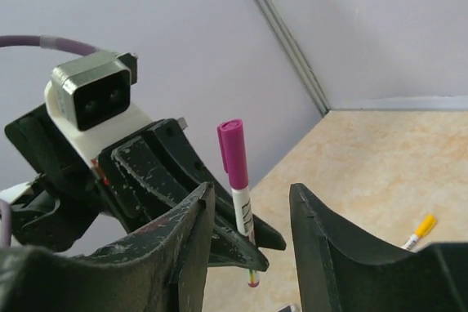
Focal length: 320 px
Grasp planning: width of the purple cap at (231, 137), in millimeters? 12 mm
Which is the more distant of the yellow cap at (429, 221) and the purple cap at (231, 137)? The yellow cap
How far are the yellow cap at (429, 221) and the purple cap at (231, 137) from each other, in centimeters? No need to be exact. 43 cm
